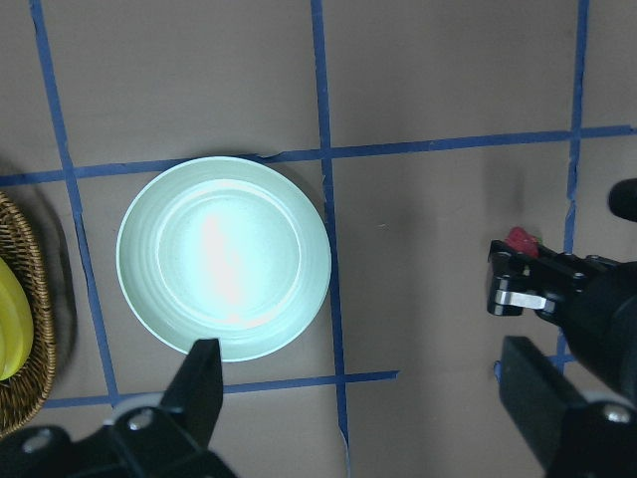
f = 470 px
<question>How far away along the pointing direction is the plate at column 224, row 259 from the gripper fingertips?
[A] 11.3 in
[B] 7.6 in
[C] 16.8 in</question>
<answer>A</answer>
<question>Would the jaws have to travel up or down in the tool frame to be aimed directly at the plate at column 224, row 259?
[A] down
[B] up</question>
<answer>A</answer>
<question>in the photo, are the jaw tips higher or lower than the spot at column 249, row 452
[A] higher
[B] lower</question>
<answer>A</answer>
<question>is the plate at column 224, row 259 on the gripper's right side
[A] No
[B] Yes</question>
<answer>A</answer>
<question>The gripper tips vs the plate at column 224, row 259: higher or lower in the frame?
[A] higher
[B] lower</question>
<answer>B</answer>
